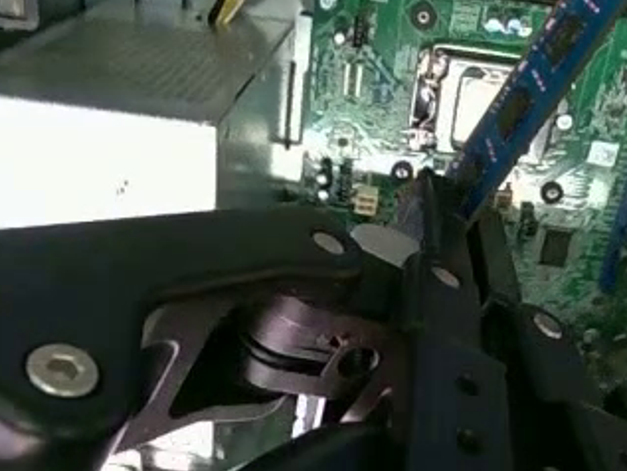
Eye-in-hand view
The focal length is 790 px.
* **pixel (614, 272) distance from lens:** 37.5 cm
* **more remote of the stick at (572, 18) and pixel (88, 319):** the stick at (572, 18)
* **depth to pixel (2, 125):** 24.6 cm
* **pixel (210, 402) range from camera:** 10.7 cm
* **pixel (390, 137) distance from viewpoint:** 37.9 cm
* **distance from the stick at (572, 18) to pixel (210, 402):** 10.2 cm
